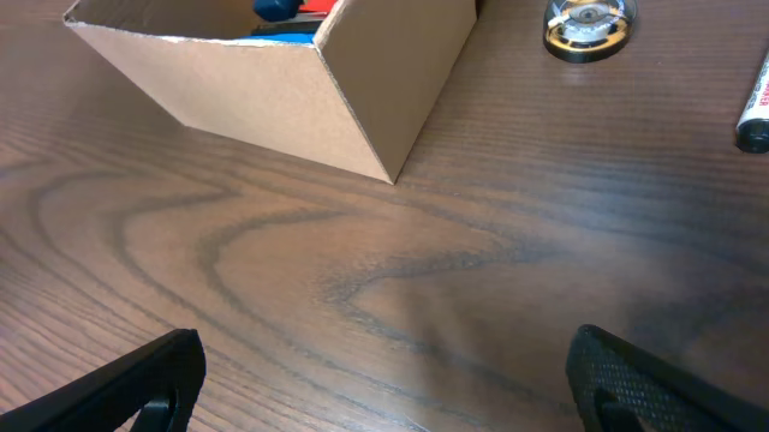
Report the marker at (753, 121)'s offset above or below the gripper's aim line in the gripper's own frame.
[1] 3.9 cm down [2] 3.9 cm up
2
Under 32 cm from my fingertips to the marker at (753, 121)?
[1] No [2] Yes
2
